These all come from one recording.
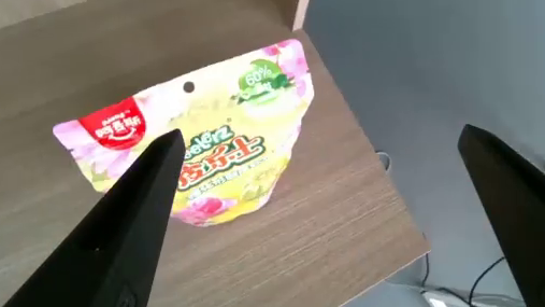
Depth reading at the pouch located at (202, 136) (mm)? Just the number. 265
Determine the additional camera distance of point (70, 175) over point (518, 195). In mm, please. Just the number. 333
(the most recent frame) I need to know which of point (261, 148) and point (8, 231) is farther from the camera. point (8, 231)
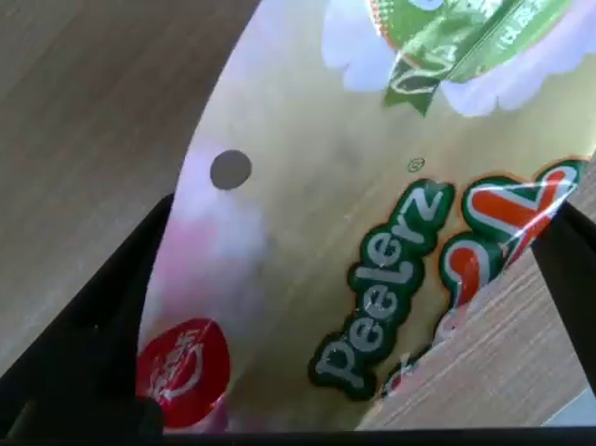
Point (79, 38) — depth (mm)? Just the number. 251
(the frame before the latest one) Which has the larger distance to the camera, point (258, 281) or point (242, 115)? point (258, 281)
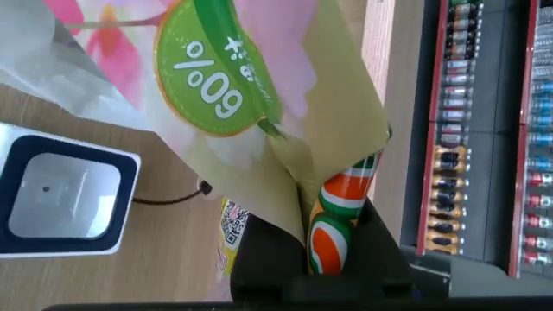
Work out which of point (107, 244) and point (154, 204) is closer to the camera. point (107, 244)
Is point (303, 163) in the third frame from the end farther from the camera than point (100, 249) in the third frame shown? yes
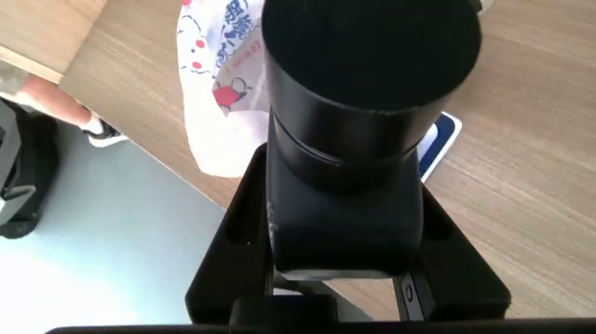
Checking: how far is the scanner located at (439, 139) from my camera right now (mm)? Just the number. 302
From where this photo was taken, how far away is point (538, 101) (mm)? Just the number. 339
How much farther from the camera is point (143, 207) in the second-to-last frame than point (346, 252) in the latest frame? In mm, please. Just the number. 281
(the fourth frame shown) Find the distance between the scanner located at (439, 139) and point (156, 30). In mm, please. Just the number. 509
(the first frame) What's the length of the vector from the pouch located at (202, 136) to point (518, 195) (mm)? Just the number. 214
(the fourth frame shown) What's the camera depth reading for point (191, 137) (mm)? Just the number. 404
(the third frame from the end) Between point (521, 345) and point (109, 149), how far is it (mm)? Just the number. 279
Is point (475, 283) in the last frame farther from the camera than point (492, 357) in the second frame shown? no
